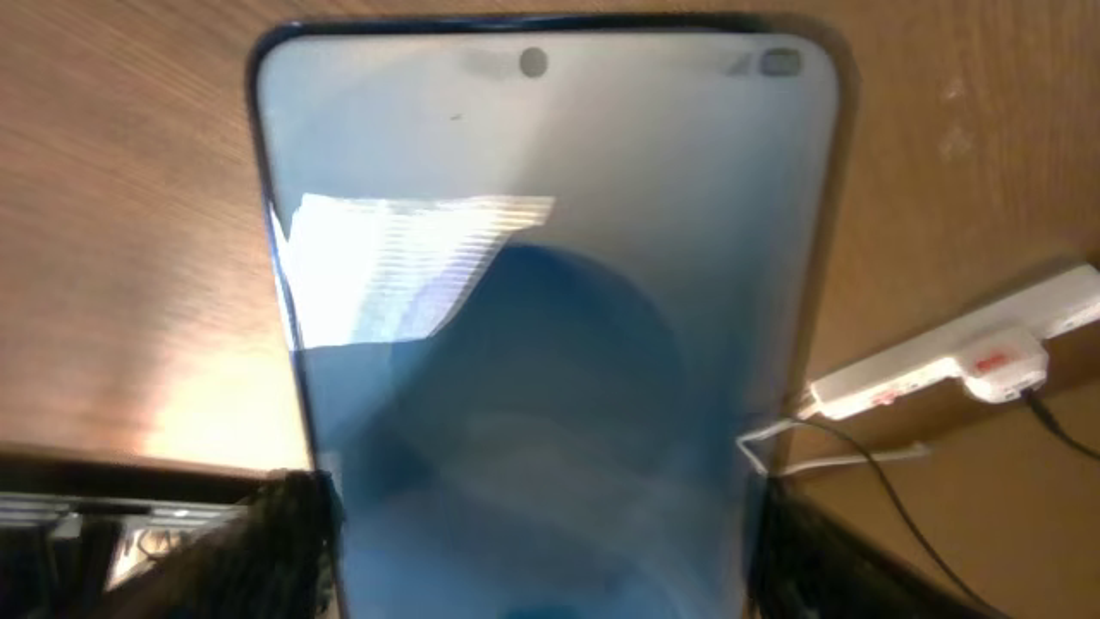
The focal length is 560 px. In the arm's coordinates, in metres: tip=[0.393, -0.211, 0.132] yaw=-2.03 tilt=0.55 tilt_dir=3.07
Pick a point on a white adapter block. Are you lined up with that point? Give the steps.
White adapter block: pixel (953, 351)
Going straight down, the gripper lands at: (448, 55)
Offset right in the image ~ 0.340 m
Offset up in the image ~ -0.260 m
Image right, in the arm's axes = (cos(yaw), sin(yaw)) = (cos(-2.03), sin(-2.03)) = (-0.443, -0.896)
Image up, in the arm's axes = (-sin(yaw), cos(yaw)) = (0.896, -0.443)
Move = offset right * image right + offset up * image up = 0.340 * (-0.443, -0.896) + (-0.260) * (0.896, -0.443) = (-0.384, -0.189) m
New position = tip + move = (0.393, -0.211) + (-0.384, -0.189) = (0.009, -0.400) m
Length of the move = sqrt((-0.384)**2 + (-0.189)**2) = 0.428 m
Lined up (within 0.02 m)? 0.428 >= 0.02, so no
